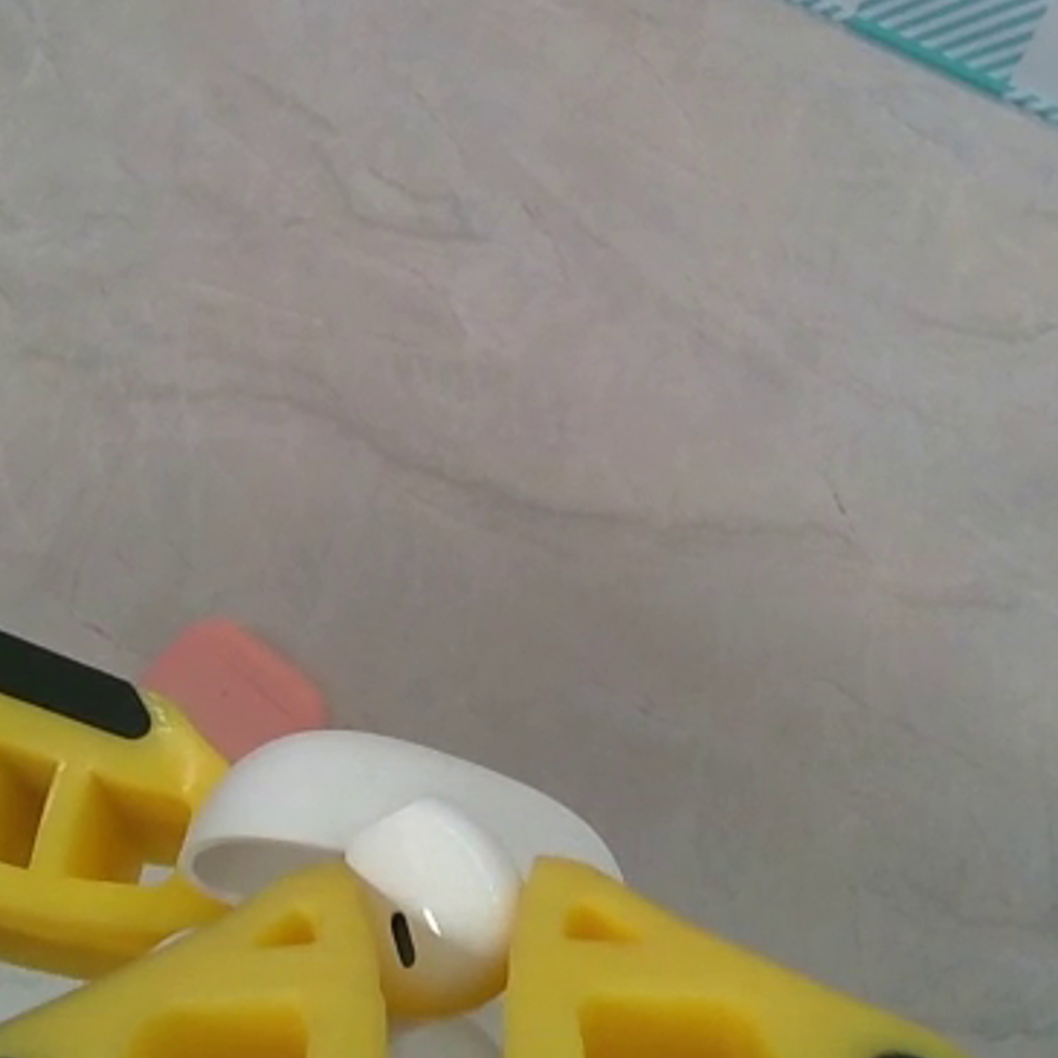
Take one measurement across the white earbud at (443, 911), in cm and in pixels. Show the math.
Real size ~ 1.6 cm
Opposite edges: (409, 803), (475, 1007)
Size in pixels = sqrt((475 - 409)**2 + (1007 - 803)**2) = 214 px
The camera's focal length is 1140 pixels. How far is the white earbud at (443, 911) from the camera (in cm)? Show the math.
Depth = focal length * real size / size in pixels = 1140 * 1.6 / 214 = 8.5 cm
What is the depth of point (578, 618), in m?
0.40
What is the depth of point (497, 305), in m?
0.48
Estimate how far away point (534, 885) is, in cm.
8.6
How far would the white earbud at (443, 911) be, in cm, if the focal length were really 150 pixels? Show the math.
Depth = focal length * real size / size in pixels = 150 * 1.6 / 214 = 1.1 cm
